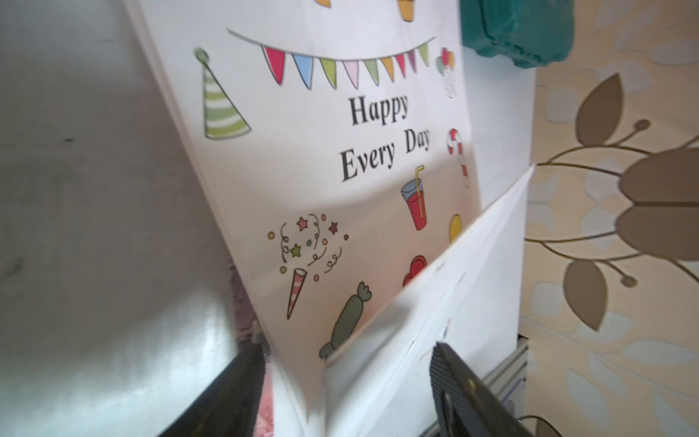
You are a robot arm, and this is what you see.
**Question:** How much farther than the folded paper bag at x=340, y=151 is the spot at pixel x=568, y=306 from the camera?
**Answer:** 297 millimetres

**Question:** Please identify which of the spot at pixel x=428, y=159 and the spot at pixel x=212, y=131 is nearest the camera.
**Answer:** The spot at pixel x=212, y=131

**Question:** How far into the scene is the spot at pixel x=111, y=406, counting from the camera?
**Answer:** 100 millimetres

